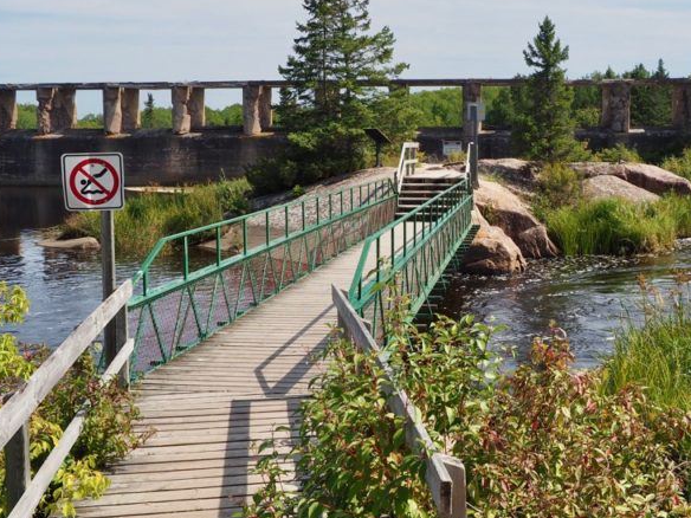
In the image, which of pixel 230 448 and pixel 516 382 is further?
pixel 230 448

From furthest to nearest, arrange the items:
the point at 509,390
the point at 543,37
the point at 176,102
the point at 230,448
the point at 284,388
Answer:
the point at 176,102, the point at 543,37, the point at 284,388, the point at 230,448, the point at 509,390

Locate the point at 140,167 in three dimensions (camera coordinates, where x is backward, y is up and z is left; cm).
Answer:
(-4634, 435, 963)

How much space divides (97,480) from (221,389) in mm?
2597

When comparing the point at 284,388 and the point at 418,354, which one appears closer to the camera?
the point at 418,354

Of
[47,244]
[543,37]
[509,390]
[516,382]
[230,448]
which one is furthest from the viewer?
[543,37]

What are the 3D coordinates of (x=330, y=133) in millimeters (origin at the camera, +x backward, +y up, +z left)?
(-28864, 3783, 432)

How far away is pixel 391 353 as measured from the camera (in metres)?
4.93

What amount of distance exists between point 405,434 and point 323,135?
2528cm

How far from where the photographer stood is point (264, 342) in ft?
33.7

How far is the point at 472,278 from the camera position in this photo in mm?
21543

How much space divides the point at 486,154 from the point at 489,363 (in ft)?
130

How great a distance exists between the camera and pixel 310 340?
1025 cm

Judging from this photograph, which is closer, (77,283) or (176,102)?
(77,283)

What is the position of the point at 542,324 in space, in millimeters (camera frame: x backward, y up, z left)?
(-16476, -1141, -3414)

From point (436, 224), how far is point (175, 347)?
7178mm

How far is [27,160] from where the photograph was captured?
4967cm

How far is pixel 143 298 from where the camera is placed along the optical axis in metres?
8.97

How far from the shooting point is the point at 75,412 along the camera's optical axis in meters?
6.77

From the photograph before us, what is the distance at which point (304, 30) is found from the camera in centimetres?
2979

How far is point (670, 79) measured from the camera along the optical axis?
42.2m

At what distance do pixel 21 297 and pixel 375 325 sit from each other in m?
5.39

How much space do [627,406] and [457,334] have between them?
909 mm
